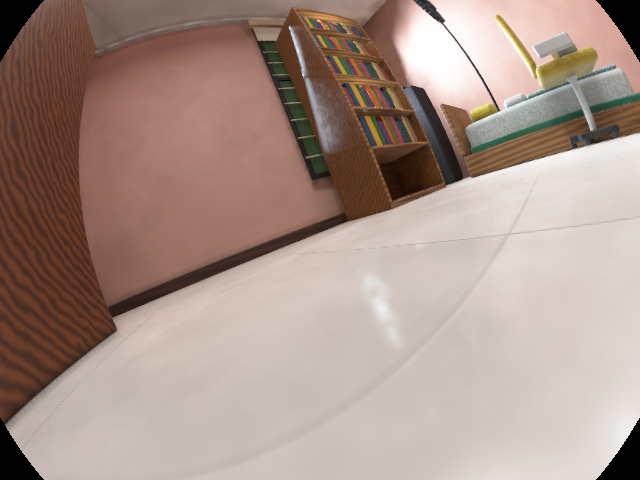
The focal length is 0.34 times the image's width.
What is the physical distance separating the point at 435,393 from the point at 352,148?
1.653 m

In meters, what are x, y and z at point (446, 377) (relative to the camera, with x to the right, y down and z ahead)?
(0.060, 0.065, 0.078)

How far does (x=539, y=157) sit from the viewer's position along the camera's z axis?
3.448 feet

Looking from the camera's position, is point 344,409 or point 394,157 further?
point 394,157

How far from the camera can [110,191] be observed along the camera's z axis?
116.4 centimetres

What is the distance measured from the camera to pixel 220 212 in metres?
1.577

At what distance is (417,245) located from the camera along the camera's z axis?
32.7 cm

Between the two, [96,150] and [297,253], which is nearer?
[297,253]

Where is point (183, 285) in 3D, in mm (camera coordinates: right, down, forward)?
(-978, 326, 1349)

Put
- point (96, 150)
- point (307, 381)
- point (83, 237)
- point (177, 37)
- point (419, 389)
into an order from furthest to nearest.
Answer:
point (177, 37) → point (96, 150) → point (83, 237) → point (307, 381) → point (419, 389)

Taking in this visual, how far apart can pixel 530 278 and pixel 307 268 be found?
0.423 m

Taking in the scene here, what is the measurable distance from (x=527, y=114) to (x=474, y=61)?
1.163m

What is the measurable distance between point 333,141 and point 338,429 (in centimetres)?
184.6

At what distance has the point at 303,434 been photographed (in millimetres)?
74

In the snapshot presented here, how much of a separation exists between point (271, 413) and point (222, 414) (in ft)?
0.117

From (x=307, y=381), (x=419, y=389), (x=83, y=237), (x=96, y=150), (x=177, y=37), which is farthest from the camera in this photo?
(x=177, y=37)

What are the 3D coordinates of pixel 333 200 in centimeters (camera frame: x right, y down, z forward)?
(12.5, -36.6, 201.7)

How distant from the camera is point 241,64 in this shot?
170.4 centimetres

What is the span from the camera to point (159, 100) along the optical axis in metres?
1.346

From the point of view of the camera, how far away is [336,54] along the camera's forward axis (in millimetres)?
1467

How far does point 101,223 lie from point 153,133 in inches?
33.79

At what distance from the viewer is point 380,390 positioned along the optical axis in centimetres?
8.9

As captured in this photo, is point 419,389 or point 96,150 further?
point 96,150
